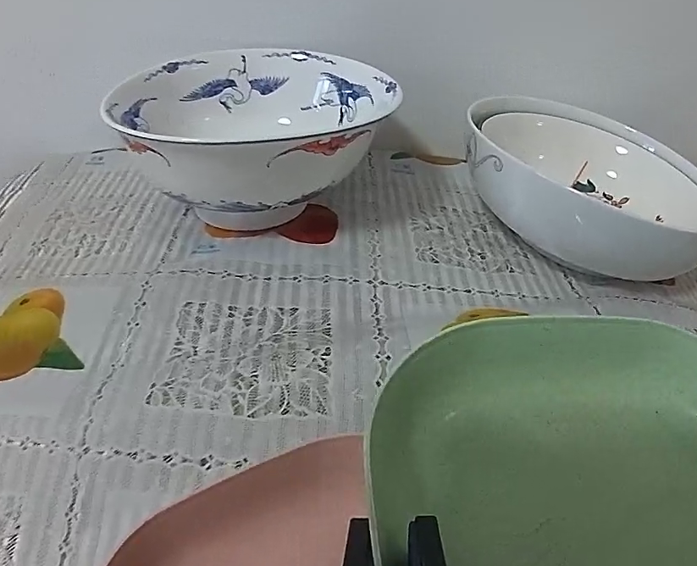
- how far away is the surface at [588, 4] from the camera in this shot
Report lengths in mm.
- I'd estimate 347 millimeters.
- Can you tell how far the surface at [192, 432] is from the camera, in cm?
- Roughly 19.8 centimeters.
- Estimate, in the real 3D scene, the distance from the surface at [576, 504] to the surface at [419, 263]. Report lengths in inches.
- ~7.4 inches
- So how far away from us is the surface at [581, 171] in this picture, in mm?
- It's roughly 392 millimeters from the lens.
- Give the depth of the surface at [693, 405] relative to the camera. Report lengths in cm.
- About 14.9 centimeters from the camera.
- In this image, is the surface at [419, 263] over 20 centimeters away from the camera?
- yes
